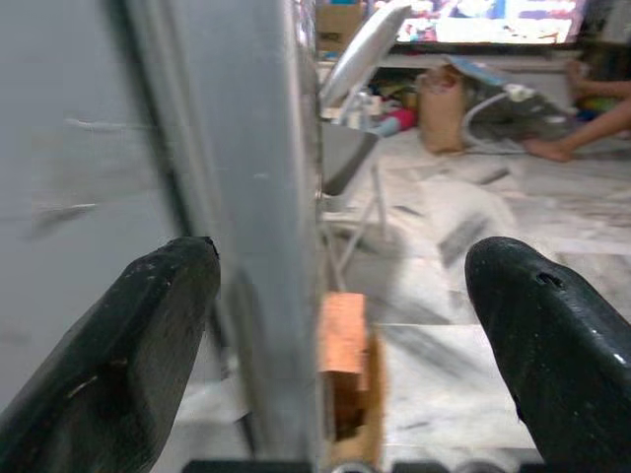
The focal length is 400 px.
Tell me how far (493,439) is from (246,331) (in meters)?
0.88

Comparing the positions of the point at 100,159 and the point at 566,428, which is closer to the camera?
the point at 566,428

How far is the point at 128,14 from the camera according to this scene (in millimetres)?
95

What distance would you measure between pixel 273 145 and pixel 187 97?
0.083 feet

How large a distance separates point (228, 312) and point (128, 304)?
8.5cm

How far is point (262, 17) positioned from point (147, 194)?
0.06m

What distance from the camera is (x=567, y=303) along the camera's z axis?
2.64 inches

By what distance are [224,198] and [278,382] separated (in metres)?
0.09

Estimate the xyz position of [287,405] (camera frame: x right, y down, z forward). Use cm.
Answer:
(-1.5, 7.9, 18.5)

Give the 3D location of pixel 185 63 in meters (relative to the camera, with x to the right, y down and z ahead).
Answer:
(-0.034, -0.043, 0.100)

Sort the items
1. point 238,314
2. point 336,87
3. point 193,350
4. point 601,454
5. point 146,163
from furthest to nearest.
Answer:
point 336,87 → point 238,314 → point 146,163 → point 193,350 → point 601,454

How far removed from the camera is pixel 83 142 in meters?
0.11

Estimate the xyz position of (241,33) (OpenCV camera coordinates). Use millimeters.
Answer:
(-19, -49, 97)

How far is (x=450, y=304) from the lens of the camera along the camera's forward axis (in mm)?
1123

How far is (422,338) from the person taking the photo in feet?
3.40

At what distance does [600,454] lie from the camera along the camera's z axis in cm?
5.9

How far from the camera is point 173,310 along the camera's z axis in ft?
0.24

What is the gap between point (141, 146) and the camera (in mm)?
112

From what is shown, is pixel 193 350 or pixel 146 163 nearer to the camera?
pixel 193 350

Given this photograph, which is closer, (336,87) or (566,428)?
(566,428)

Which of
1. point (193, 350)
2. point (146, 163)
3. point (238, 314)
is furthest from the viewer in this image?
point (238, 314)

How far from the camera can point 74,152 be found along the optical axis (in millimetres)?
110

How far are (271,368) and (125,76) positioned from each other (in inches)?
4.78
